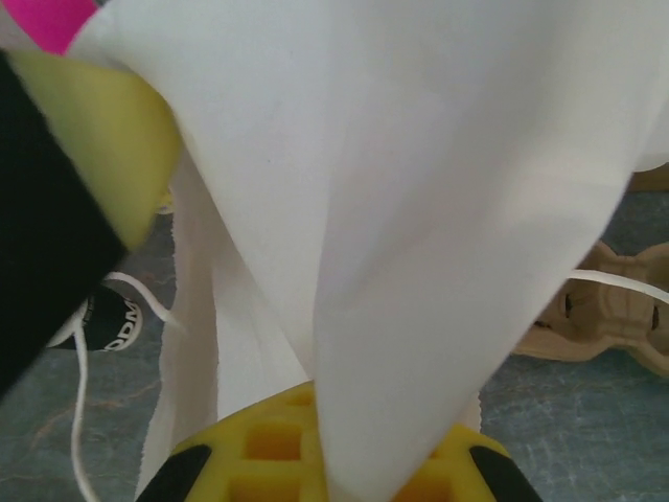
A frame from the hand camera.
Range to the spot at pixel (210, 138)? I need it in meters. approximately 0.087 m
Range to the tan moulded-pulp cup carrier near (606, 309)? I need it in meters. approximately 0.315 m
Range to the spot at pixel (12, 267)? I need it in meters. approximately 0.063 m
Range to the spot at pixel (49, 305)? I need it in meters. approximately 0.068 m
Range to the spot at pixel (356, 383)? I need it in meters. approximately 0.064 m
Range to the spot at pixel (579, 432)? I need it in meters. approximately 0.338 m
